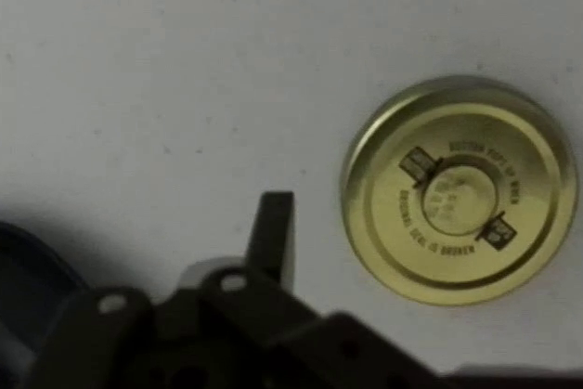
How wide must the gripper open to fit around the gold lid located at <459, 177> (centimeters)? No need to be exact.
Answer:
~6 cm
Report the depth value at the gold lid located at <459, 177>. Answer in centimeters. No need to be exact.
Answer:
~18 cm
